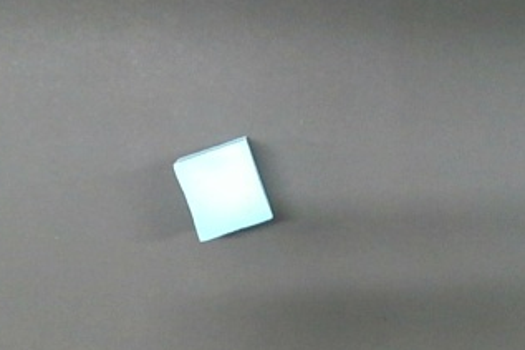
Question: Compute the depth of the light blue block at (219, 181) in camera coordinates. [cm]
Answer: ~47.6 cm

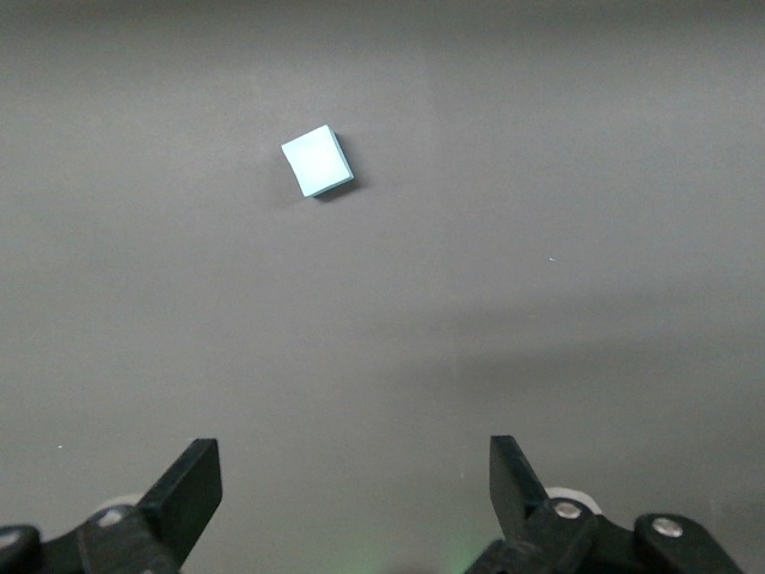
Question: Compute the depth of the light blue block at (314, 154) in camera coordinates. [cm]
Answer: ~52.1 cm

